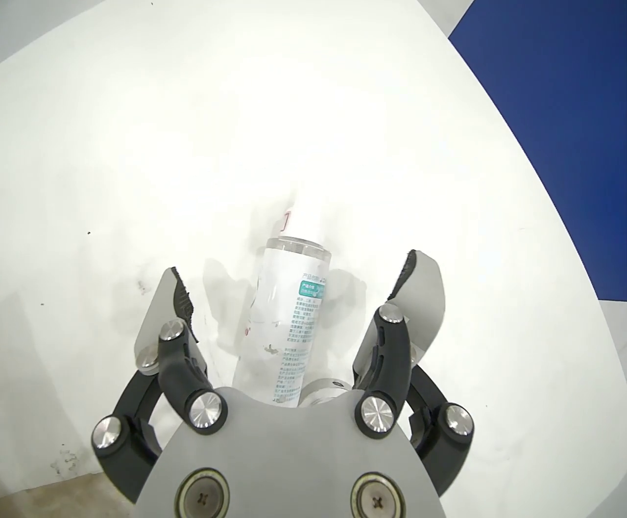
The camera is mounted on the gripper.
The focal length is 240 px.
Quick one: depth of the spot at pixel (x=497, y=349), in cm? Maybe 38.1 centimetres.
